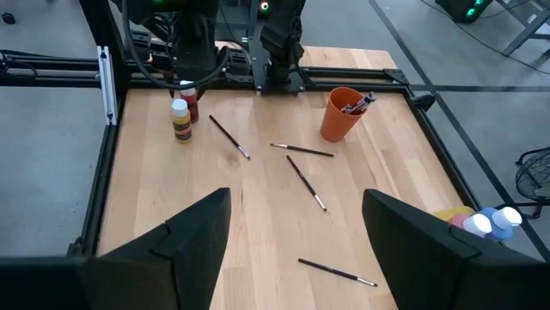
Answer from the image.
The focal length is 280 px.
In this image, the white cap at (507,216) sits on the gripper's right.
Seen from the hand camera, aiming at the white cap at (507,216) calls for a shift down.
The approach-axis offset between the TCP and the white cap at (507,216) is 25.0 cm.
